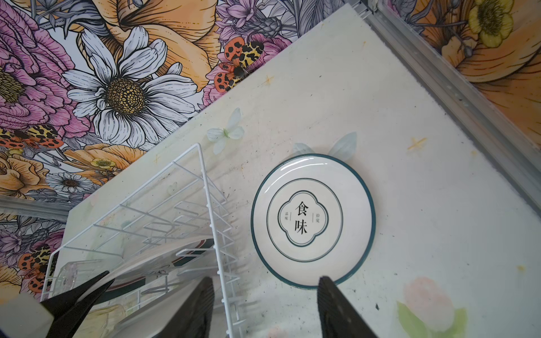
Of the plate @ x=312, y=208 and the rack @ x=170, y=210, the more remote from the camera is the rack.
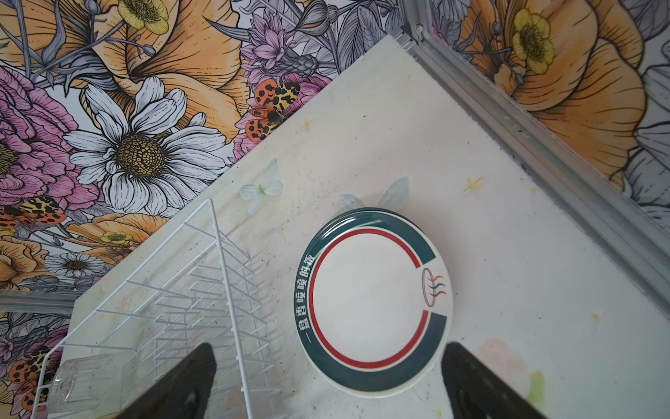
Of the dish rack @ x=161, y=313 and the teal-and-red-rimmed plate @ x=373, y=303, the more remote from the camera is the dish rack.
